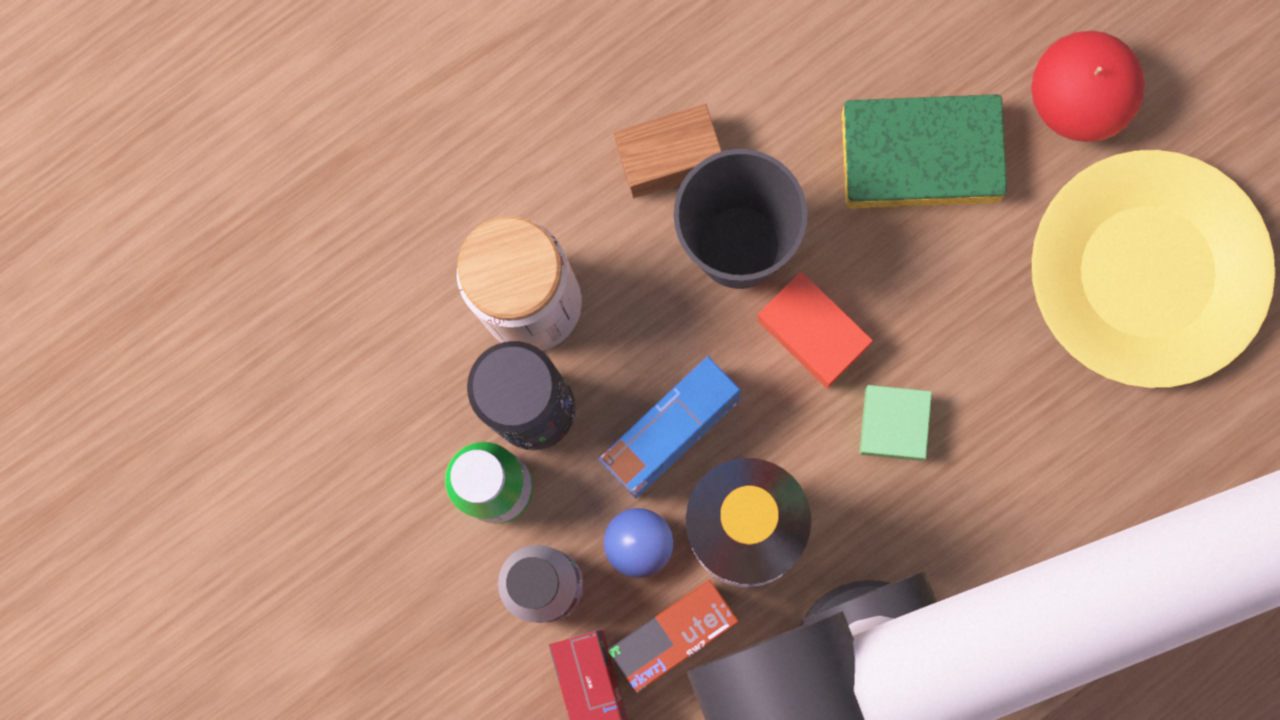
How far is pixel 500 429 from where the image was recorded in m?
1.193

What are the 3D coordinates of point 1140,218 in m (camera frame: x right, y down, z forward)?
(0.315, -0.089, 1.320)

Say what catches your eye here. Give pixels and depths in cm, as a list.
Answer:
- block (814, 330): 129.3 cm
- ball (638, 542): 127.0 cm

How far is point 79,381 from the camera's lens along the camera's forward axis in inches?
52.78

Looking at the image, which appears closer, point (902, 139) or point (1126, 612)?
point (1126, 612)

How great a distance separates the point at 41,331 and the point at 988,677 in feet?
2.409

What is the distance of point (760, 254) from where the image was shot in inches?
52.26

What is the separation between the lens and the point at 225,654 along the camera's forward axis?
1315 mm

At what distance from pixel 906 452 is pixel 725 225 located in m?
0.185

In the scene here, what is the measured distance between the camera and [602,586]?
1310 millimetres

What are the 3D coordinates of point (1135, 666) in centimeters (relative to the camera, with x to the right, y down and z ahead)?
(47.5, 29.4, 200.7)

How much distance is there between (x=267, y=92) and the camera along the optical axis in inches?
53.48

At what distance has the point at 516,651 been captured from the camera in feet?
4.290

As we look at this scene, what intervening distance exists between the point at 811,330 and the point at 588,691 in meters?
0.260

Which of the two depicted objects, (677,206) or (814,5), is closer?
(677,206)

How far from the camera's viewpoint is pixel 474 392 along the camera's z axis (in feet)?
3.915

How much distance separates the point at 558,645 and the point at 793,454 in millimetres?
197

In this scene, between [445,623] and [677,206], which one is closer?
[677,206]
